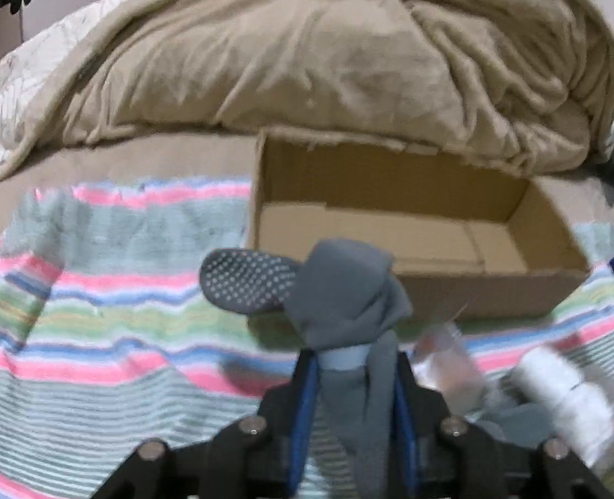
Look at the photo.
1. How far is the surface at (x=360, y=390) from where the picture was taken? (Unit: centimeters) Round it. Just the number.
10
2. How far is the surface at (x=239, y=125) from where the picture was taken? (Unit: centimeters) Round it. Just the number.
42
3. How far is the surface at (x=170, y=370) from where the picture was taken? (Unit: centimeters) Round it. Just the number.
17
